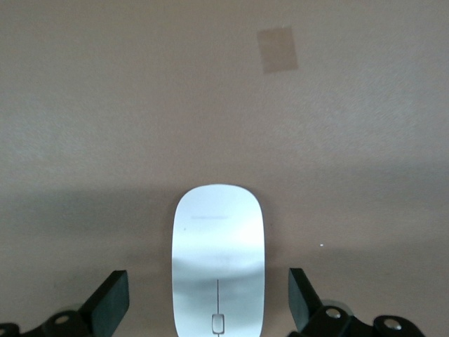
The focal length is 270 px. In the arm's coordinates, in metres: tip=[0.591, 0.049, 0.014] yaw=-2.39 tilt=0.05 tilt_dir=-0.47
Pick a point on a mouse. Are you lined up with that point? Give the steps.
Mouse: at (219, 239)
Where the gripper would land: (210, 270)
Gap right in the image ≈ 0.006 m
Gap up in the image ≈ 0.019 m
Image right, in the arm's axes = (cos(yaw), sin(yaw)) = (cos(-2.39), sin(-2.39)) = (-0.731, -0.683)
Image up, in the arm's axes = (-sin(yaw), cos(yaw)) = (0.683, -0.731)
Move = gap right × image right + gap up × image up = 0.006 × (-0.731, -0.683) + 0.019 × (0.683, -0.731) = (0.009, -0.018) m
Target = tip + move = (0.591, 0.049) + (0.009, -0.018) = (0.600, 0.031) m
Distance to move = √(0.009² + (-0.018)²) = 0.02012 m
Lined up (within 0.02 m)? 0.02012 ≥ 0.02, so no
